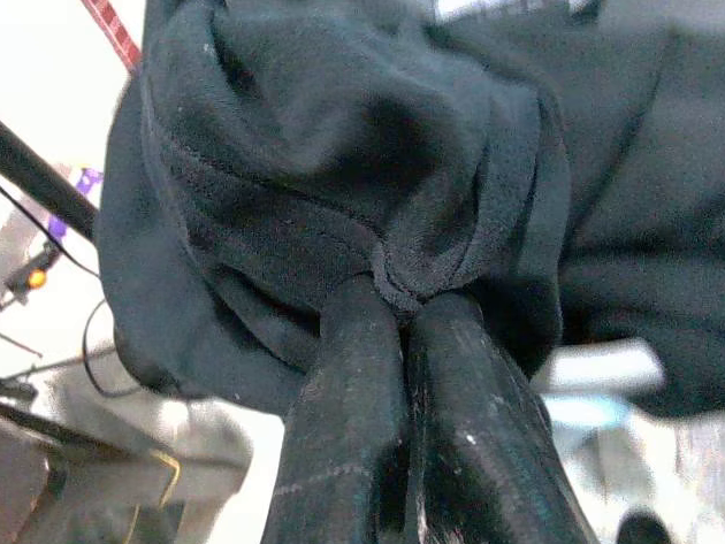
Question: Find the distance between the point at 106,250 and the camera. Measure in millimeters. Just the number.
Answer: 136

Question: the point at 68,206 further from lens than the point at 256,385
Answer: Yes

Question: Estimate depth: the point at 184,338. Measure in millimeters. Just the number.
Answer: 128

